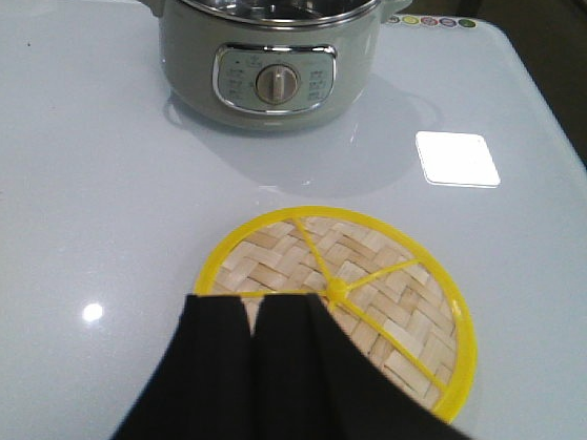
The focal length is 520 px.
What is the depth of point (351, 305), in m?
0.398
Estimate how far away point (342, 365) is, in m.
0.088
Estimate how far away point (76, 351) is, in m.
0.401
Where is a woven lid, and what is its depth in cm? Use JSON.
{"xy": [357, 299], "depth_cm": 40.2}
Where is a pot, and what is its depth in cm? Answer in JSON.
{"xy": [271, 44], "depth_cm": 48.5}
